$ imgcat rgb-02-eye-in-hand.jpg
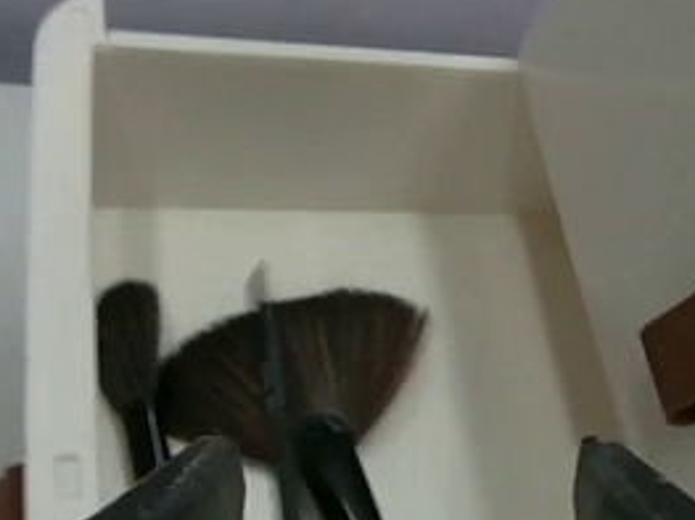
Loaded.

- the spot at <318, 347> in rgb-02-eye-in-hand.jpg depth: 11.3 inches
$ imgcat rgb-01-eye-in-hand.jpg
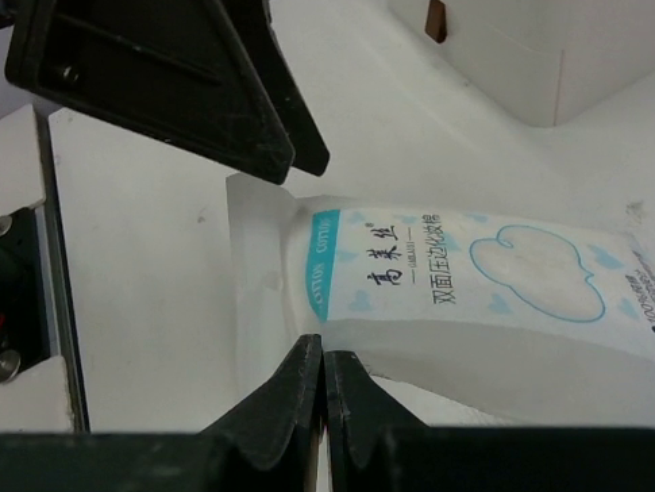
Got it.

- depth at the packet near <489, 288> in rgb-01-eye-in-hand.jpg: 6.2 inches
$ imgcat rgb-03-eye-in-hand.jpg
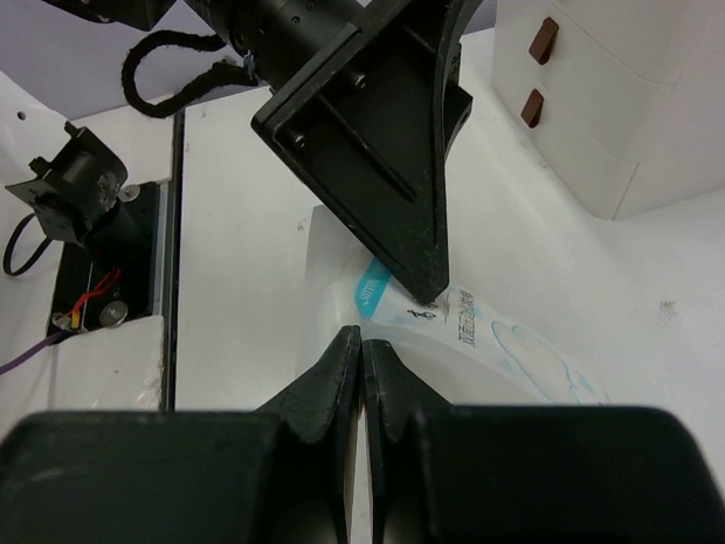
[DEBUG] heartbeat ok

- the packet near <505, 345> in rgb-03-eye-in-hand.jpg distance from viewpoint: 5.8 inches
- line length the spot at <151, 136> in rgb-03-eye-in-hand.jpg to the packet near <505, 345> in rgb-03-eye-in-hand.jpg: 24.6 inches
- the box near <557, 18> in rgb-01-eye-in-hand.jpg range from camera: 14.4 inches
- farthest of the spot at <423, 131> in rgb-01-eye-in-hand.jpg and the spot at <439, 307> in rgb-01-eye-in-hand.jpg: The spot at <423, 131> in rgb-01-eye-in-hand.jpg
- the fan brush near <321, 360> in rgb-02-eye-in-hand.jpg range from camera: 11.3 inches
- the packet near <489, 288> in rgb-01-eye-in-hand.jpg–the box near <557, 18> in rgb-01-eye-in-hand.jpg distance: 11.4 inches
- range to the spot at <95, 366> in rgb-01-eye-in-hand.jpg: 16.9 inches
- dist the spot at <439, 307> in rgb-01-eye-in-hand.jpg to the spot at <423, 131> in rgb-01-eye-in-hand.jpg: 13.9 inches
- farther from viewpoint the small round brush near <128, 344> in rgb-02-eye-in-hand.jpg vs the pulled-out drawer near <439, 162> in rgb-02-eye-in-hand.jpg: The pulled-out drawer
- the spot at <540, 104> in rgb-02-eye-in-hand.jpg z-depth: 10.9 inches
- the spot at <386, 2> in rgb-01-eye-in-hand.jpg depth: 23.0 inches
